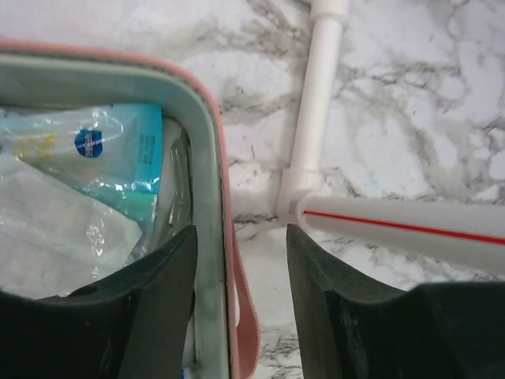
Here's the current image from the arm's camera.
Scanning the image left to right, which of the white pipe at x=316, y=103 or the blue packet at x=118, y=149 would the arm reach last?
the white pipe
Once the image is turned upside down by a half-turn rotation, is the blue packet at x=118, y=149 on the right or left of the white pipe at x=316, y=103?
right
